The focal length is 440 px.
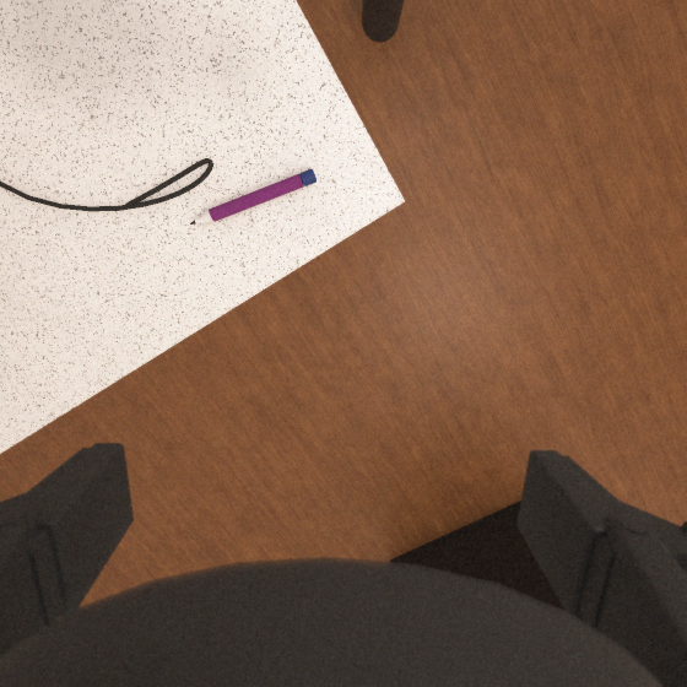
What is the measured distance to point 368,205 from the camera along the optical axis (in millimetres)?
351

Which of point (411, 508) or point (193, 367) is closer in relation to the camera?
point (193, 367)

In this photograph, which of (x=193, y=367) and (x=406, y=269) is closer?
(x=406, y=269)

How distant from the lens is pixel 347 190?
13.72 inches

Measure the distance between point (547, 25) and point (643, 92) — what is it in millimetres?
297

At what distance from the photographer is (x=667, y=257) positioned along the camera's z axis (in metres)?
1.239

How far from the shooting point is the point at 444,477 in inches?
58.47

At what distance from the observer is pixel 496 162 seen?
1.175 m

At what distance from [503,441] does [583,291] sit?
521 millimetres

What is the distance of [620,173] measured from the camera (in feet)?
3.854

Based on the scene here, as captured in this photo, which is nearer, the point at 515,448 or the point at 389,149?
the point at 389,149

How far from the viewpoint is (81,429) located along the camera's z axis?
1467 millimetres

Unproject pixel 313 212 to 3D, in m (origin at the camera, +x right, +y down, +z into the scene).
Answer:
(-0.024, -0.104, 0.354)

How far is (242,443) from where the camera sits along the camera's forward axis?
146.6 centimetres

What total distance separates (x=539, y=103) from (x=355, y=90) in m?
0.469

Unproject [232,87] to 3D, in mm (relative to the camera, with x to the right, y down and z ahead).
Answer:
(-82, -189, 328)

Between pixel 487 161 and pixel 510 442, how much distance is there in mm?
858

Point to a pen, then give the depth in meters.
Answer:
[258, 196], 0.342 meters
